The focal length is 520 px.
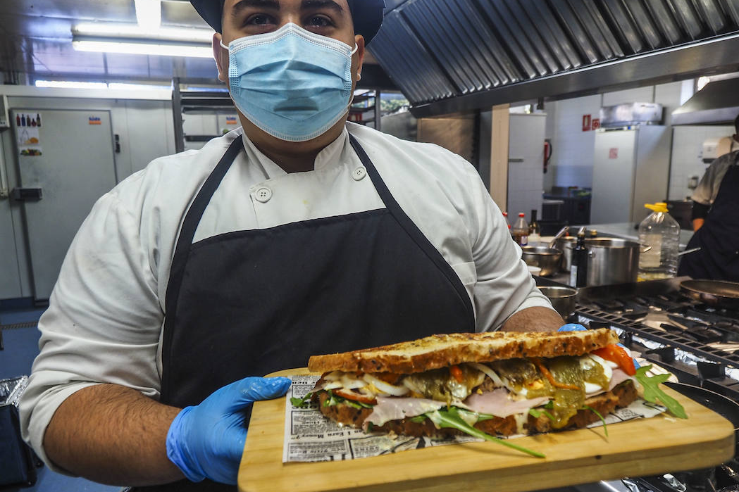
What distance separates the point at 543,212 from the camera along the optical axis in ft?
32.3

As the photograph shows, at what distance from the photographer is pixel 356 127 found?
1.67 meters

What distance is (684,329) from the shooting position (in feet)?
7.74

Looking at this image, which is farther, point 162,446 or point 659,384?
point 659,384

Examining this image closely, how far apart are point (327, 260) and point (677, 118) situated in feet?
16.5

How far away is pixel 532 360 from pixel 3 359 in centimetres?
596

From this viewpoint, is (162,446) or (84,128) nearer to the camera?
(162,446)

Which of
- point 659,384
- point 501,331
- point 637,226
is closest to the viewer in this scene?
point 659,384

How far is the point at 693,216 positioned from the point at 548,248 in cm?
224

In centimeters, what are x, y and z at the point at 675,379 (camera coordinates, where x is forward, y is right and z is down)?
(169, 99, 43)

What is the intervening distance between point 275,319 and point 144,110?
24.6 ft

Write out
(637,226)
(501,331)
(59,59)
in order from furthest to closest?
(59,59)
(637,226)
(501,331)

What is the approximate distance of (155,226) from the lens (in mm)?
1226

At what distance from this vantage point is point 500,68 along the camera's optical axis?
3.09 m

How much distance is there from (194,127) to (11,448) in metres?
5.16

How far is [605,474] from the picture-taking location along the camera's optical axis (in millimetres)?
984

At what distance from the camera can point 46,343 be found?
1.13 m

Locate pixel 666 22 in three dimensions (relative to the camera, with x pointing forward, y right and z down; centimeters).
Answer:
(214, 120, -90)

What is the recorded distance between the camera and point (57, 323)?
1.12 meters

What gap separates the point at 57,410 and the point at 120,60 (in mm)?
8701

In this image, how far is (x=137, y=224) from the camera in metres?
1.22

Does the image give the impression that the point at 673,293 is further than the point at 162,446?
Yes

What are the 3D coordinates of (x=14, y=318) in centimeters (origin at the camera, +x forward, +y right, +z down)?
(693, -476, 98)
